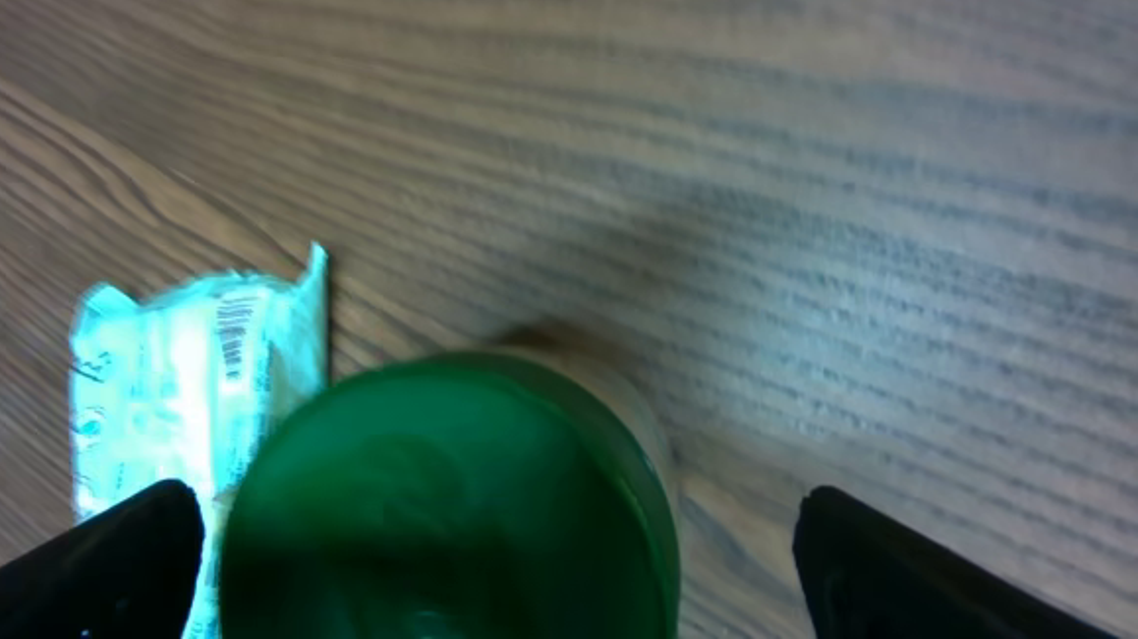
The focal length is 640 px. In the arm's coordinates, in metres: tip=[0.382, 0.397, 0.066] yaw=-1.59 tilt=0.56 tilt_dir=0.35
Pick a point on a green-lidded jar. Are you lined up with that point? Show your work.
Green-lidded jar: pixel (455, 512)
Spot straight below the gripper: (502, 516)
Gap right in the image ≈ -0.003 m
Gap up in the image ≈ 0.005 m
Image right, in the arm's axes = (cos(yaw), sin(yaw)) = (cos(-1.59), sin(-1.59)) = (-0.019, -1.000)
Image up, in the arm's axes = (-sin(yaw), cos(yaw)) = (1.000, -0.019)
Move = gap right × image right + gap up × image up = -0.003 × (-0.019, -1.000) + 0.005 × (1.000, -0.019) = (0.005, 0.003) m
New position = tip + move = (0.382, 0.397) + (0.005, 0.003) = (0.387, 0.400) m
Length of the move = √(0.005² + 0.003²) = 0.006 m
Lined up (within 0.02 m)? 0.006 < 0.02, so yes
